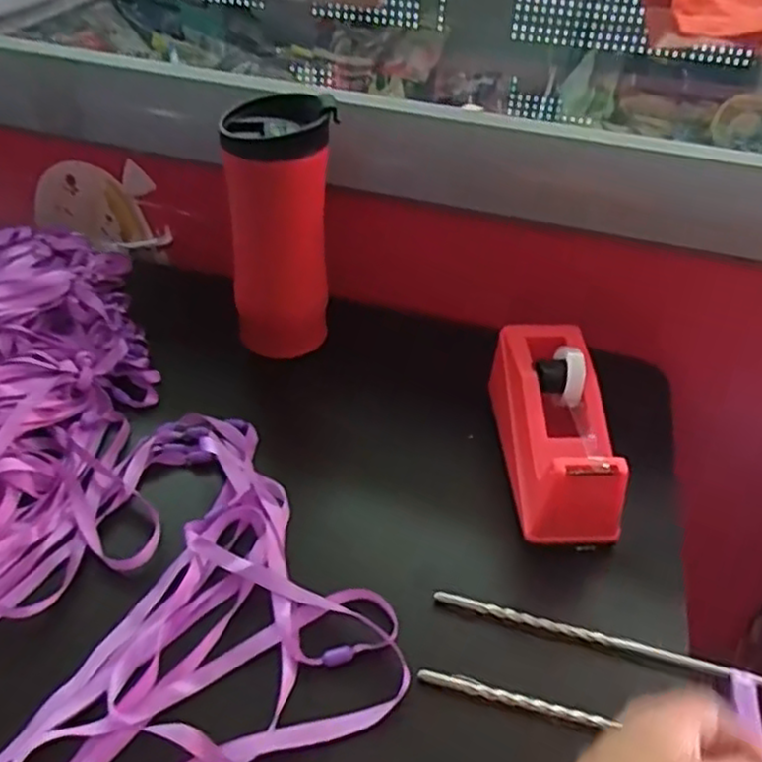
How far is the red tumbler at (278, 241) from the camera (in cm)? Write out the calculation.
Edge pixels: (278, 94), (278, 359)
Real size ≈ 19.9 cm
Size in the image = 359 − 94 = 265 px
Focal length ≈ 720 px
Distance = focal length × real size ÷ size in the image = 720 × 19.9 ÷ 265 = 54.1 cm
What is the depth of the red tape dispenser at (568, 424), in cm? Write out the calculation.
Edge pixels: (533, 324), (585, 544)
Real size ≈ 15.1 cm
Size in the image = √((585 − 533)² + (544 − 324)²) = 226 px
Distance = focal length × real size ÷ size in the image = 720 × 15.1 ÷ 226 = 48.1 cm
